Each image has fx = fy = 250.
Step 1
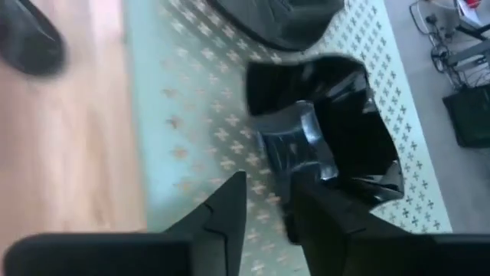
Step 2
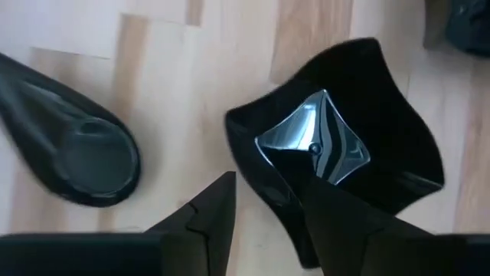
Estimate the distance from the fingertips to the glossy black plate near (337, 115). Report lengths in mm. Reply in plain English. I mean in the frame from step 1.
The fingertips are 47 mm from the glossy black plate near (337, 115).
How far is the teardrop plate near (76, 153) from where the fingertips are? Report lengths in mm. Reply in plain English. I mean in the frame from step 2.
Distance is 99 mm.
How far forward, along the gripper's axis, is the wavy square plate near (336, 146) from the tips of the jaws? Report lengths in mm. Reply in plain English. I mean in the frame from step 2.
The wavy square plate near (336, 146) is 21 mm ahead.
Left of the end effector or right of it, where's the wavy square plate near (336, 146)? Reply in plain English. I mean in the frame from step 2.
right
